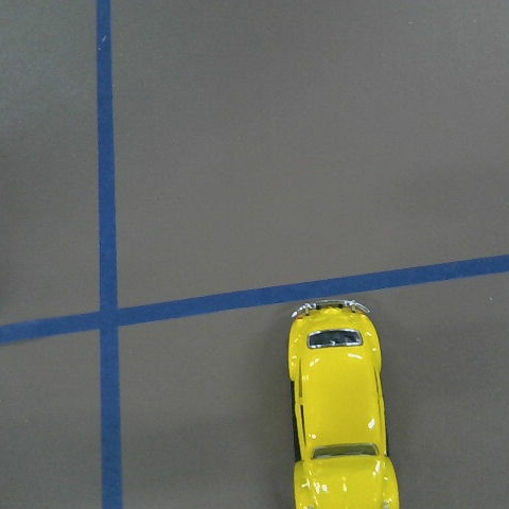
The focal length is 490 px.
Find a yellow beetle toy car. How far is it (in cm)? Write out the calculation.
Position in the image: (344, 471)
Opposite edges: (292, 407), (383, 403)
Span in the image = sqrt((383 - 292)^2 + (407 - 403)^2) = 91 px
Actual span: about 4.2 cm
Distance = focal length * actual span / span in the image = 490 * 4.2 / 91 = 22.6 cm
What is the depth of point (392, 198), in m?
0.29
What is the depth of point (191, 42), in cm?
32.8
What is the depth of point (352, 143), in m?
0.30
